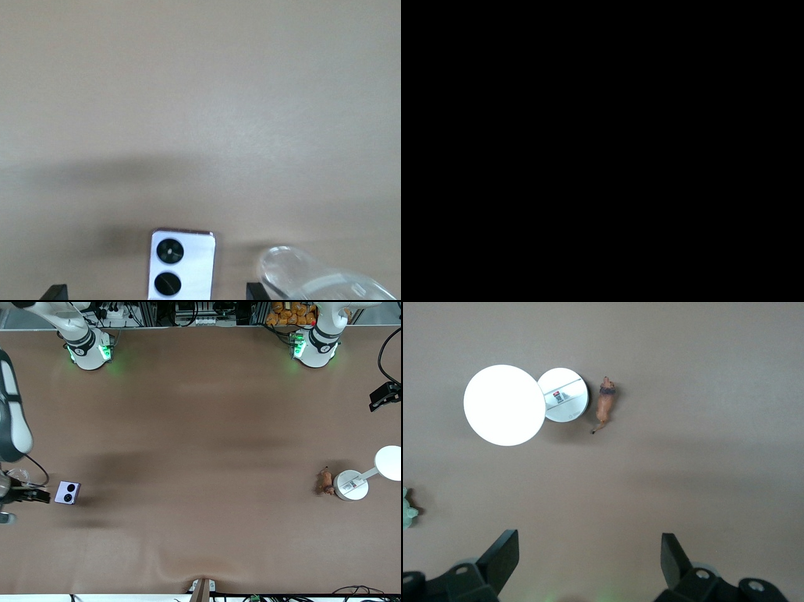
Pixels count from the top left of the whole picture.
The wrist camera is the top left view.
[request] Is the gripper lined up with the phone at <181, 268> to within 4.6 cm?
[reply] Nope
[request] Is the phone at <181, 268> beyond where the jaws end up after a 7.6 cm advance along their pointing direction?
[reply] Yep
